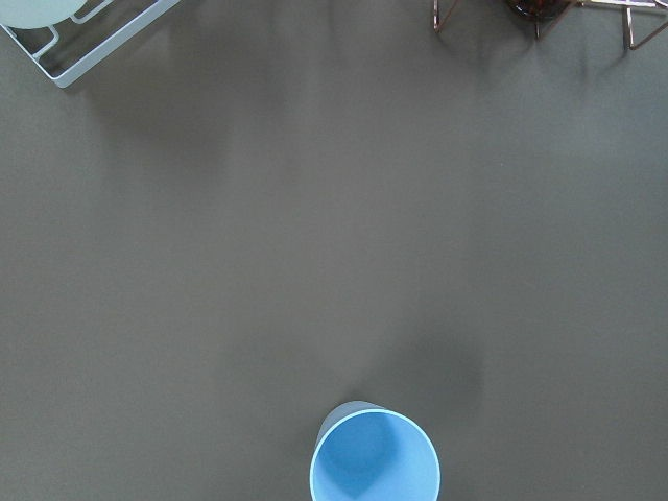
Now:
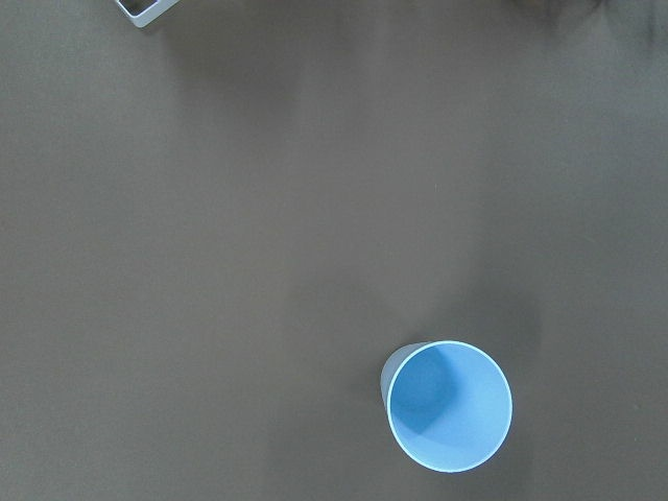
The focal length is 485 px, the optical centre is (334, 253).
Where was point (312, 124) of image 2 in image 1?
[242, 179]
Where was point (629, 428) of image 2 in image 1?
[577, 478]
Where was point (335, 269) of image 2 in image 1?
[269, 327]
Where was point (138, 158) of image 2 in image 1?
[62, 220]
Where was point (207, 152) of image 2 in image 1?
[133, 212]
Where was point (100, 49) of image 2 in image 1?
[22, 110]
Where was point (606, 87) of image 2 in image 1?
[541, 129]
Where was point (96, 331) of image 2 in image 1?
[20, 403]
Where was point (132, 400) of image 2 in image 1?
[58, 474]
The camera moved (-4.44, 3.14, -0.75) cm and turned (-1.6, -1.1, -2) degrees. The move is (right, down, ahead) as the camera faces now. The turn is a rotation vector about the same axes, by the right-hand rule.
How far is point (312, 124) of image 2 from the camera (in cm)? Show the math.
Match in image 1: (242, 179)
Lens distortion: small
With the camera's turn undone = (242, 179) rotated by (1.6, 1.1, 2) degrees = (254, 162)
Disparity in x = 254 − 312 = -58 px
Pixels from centre = 254 − 334 = -80 px
Depth = (focal length × move right − pixels from centre × move ahead) ÷ disparity = (485 × (-4.44) − (-80) × (-0.75)) ÷ (-58) = (-2153.4 − 60) ÷ (-58) = -2213.4 ÷ (-58) = 38.2 cm
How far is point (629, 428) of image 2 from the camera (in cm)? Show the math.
Match in image 1: (577, 478)
Lens distortion: small
With the camera's turn undone = (577, 478) rotated by (1.6, 1.1, 2) degrees = (578, 472)
Disparity in x = 578 − 629 = -51 px
Pixels from centre = 578 − 334 = 244 px
Depth = (focal length × move right − pixels from centre × move ahead) ÷ disparity = (485 × (-4.44) − 244 × (-0.75)) ÷ (-51) = (-2153.4 − (-183)) ÷ (-51) = -1970.4 ÷ (-51) = 38.6 cm
